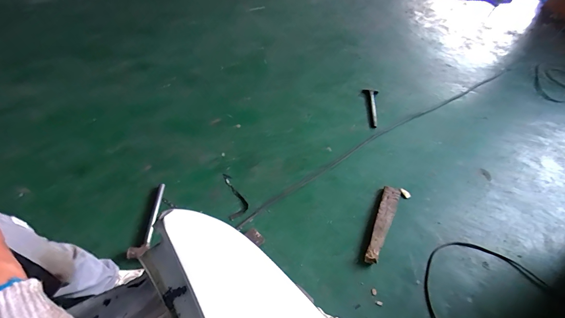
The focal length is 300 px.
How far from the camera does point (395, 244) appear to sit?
4.072ft

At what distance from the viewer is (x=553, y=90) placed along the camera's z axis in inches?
79.21

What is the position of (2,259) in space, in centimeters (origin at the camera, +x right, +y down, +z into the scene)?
(-26.4, 9.5, 28.0)

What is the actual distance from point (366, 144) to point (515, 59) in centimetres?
125.5

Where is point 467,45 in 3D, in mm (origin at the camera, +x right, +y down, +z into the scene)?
(1345, -823, 2150)

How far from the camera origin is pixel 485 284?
1.197 meters

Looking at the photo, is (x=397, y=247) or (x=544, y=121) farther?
(x=544, y=121)

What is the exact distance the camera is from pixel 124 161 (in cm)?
148.8

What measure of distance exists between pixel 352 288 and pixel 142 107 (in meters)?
1.523

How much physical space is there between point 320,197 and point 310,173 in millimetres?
129

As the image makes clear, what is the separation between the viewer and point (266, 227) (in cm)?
123.4

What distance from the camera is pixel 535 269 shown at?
1.265m

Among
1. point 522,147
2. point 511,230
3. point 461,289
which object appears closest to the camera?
point 461,289

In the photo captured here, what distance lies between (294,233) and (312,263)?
0.140 metres

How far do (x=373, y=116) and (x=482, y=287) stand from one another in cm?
95.1

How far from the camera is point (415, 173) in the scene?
1.462 meters

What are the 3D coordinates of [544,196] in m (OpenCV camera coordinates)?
(1.283, 0.186, 1.451)

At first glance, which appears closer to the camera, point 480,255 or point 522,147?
point 480,255

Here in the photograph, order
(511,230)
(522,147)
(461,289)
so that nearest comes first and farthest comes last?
(461,289)
(511,230)
(522,147)

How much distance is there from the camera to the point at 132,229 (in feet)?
3.949

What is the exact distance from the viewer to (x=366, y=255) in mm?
1184

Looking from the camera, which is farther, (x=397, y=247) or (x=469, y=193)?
(x=469, y=193)

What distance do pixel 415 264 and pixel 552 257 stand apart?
63.4cm
